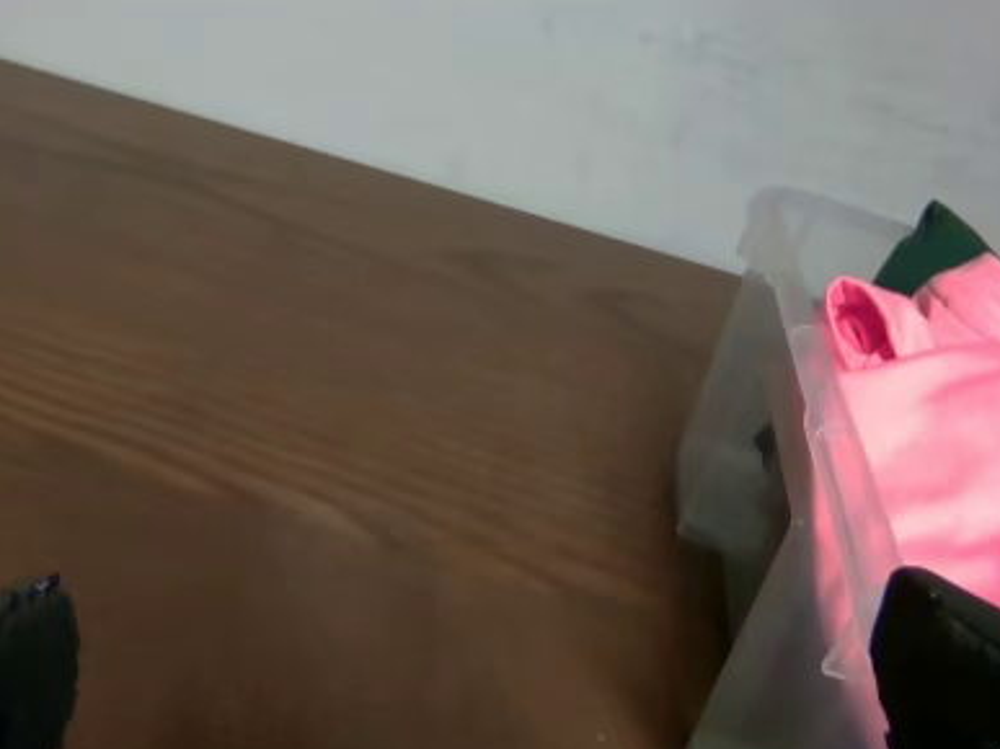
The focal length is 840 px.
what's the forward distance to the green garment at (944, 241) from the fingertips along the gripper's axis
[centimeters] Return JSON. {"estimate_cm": 24.2}
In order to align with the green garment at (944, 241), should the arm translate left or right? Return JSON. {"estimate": "right"}
